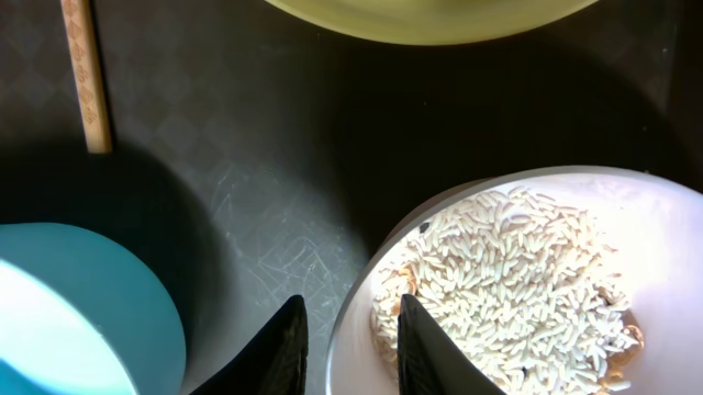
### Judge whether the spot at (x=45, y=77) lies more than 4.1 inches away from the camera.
yes

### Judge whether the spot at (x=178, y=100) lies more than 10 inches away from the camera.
no

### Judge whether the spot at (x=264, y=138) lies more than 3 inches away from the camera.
yes

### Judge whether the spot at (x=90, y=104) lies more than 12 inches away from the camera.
no

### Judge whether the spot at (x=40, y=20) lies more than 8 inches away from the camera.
no

